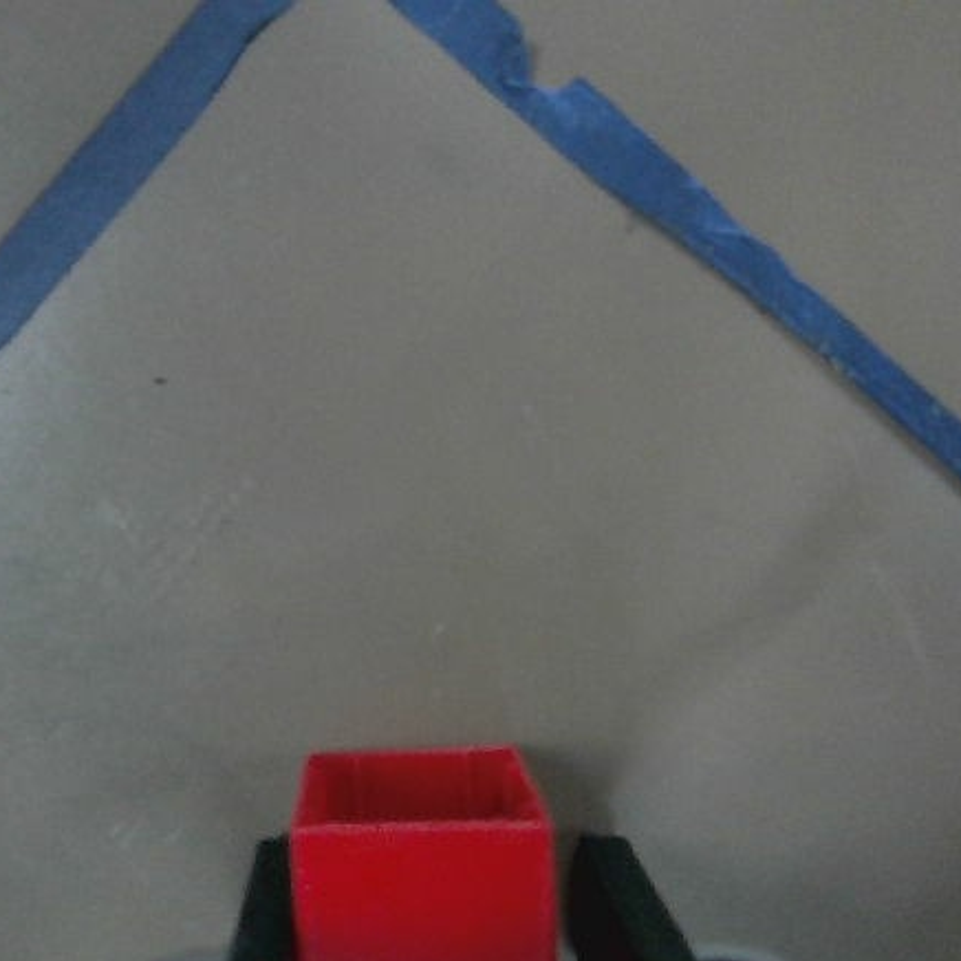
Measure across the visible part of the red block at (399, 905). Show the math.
True size ≈ 3.1 cm
Opposite edges: (293, 908), (553, 901)
Apparent size = sqrt((553 - 293)^2 + (908 - 901)^2) = 260 px
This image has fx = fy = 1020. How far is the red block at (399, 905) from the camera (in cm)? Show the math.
Distance from the camera = focal length * true size / apparent size = 1020 * 3.1 / 260 = 12.2 cm
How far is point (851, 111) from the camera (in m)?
0.14
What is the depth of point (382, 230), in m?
0.15
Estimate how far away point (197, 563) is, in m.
0.15
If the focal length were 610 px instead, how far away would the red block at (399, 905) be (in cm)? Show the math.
Distance from the camera = focal length * true size / apparent size = 610 * 3.1 / 260 = 7.3 cm
